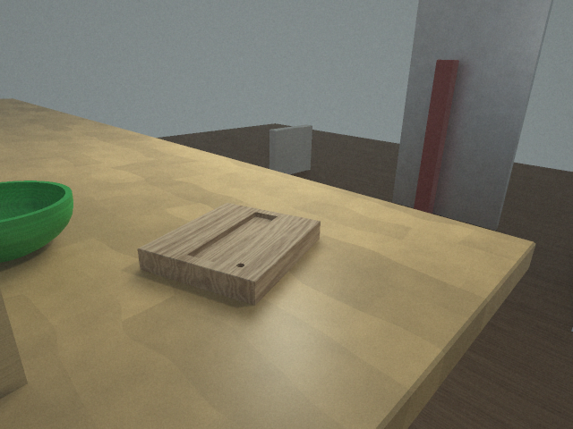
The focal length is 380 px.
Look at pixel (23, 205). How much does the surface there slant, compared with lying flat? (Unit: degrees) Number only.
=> 62
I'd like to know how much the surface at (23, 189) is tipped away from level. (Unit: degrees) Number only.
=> 87
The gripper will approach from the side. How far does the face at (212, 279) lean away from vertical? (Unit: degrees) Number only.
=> 0
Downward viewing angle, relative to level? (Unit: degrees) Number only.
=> 21
